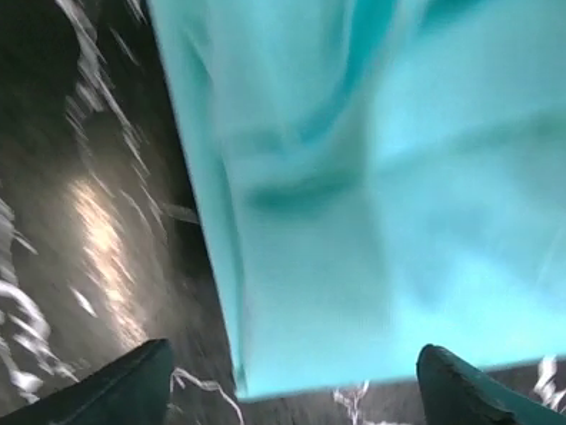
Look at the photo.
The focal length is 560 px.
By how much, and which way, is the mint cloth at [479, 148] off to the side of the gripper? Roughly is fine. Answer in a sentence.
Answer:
The lateral offset of the mint cloth at [479, 148] from the gripper fingertips is 6 centimeters to the right.
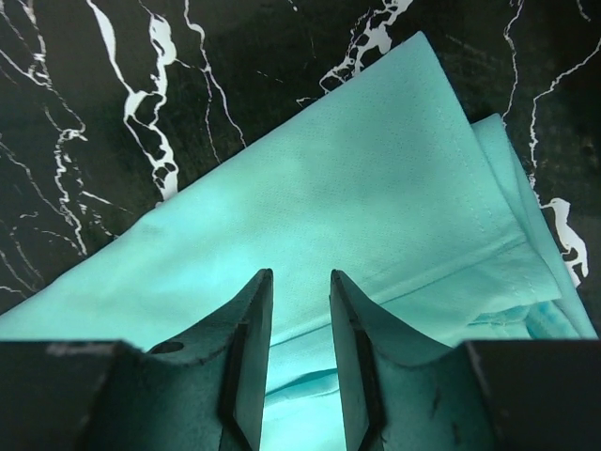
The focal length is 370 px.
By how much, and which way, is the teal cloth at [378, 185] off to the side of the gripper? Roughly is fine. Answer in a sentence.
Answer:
The lateral offset of the teal cloth at [378, 185] from the gripper fingertips is 4 centimeters to the right.
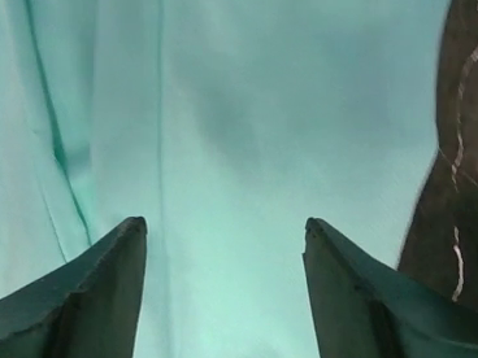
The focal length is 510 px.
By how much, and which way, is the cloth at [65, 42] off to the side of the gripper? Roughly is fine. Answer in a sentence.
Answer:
The lateral offset of the cloth at [65, 42] from the gripper fingertips is 6 centimeters to the left.
